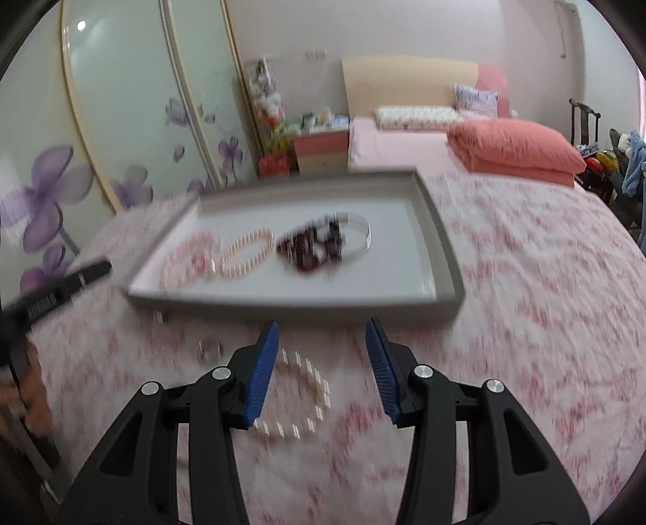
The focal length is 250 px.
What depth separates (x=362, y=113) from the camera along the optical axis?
1.800 meters

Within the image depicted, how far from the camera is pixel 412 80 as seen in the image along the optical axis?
60.35 inches

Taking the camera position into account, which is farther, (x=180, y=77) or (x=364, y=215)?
(x=180, y=77)

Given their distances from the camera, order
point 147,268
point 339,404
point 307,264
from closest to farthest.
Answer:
point 339,404, point 307,264, point 147,268

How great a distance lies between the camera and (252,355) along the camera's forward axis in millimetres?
88

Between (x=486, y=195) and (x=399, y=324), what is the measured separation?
250 millimetres

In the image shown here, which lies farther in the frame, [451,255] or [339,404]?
[451,255]

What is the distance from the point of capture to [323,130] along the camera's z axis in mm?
1719

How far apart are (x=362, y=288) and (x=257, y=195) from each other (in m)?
0.217

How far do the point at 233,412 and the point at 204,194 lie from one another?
35.9 cm

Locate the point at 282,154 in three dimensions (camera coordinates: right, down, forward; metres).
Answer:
(-0.338, -0.904, 1.949)

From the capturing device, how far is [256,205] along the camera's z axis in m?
0.336

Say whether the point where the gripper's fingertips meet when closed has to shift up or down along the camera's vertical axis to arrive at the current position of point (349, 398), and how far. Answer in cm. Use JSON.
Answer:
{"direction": "down", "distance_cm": 4.9}

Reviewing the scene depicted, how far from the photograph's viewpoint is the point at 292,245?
24.4 cm

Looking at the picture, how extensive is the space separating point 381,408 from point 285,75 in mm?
2330

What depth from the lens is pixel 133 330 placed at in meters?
0.203

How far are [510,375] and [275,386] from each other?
0.163 metres

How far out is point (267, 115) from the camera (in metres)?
1.792

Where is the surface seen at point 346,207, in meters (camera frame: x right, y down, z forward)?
(0.029, -0.066, 0.295)

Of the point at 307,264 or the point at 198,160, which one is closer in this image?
the point at 307,264

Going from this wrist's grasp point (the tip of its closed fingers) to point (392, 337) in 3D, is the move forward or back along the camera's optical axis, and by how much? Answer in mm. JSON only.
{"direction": "forward", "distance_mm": 36}

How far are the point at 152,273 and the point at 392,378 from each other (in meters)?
0.297

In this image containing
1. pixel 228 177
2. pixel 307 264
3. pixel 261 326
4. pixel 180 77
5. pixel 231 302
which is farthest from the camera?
pixel 228 177

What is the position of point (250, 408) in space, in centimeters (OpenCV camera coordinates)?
(-2.3, 4.6, 6.6)

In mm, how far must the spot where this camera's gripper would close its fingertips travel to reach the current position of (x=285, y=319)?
52

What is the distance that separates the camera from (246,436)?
0.126 meters

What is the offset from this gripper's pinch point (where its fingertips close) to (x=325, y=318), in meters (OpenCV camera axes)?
(0.001, 0.001, 0.035)
